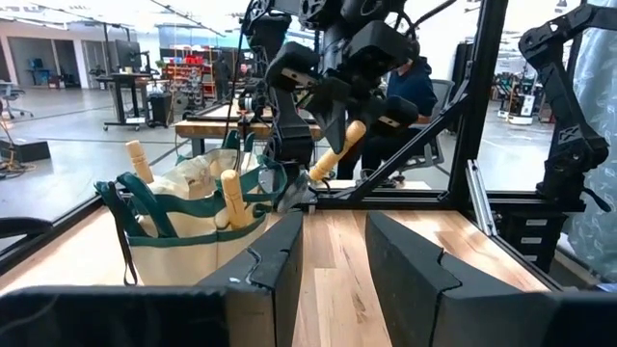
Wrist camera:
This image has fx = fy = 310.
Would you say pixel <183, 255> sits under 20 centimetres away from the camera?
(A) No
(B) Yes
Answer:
A
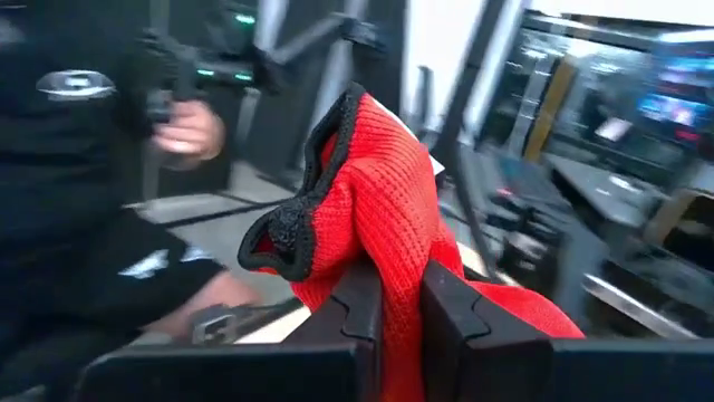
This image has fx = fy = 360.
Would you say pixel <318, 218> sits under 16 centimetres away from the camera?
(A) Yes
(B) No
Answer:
A
